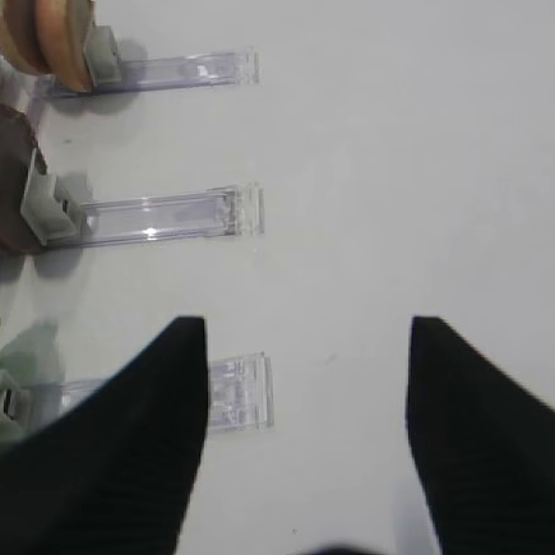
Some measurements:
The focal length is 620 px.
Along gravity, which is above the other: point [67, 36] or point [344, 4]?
point [67, 36]
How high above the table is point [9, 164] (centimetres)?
6.3
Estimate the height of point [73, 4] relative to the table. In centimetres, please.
7.8
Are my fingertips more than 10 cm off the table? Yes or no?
Yes
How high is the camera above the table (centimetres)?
31.9
